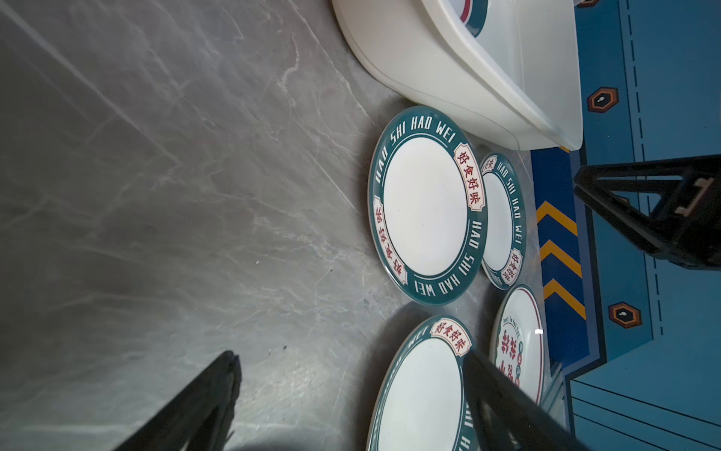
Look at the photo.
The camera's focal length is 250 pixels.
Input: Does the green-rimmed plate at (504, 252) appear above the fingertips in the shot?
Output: yes
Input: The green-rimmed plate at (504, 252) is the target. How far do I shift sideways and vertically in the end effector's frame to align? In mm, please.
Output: right by 240 millimeters, down by 127 millimeters
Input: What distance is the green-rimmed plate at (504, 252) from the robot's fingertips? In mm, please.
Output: about 378 millimeters
